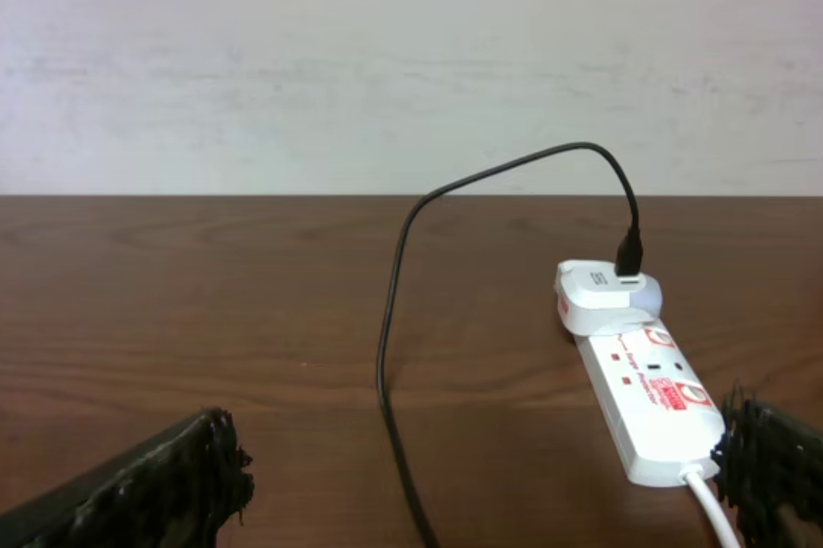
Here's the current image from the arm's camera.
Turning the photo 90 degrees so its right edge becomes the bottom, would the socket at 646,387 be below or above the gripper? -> below
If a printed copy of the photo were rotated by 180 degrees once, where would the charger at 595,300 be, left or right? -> left
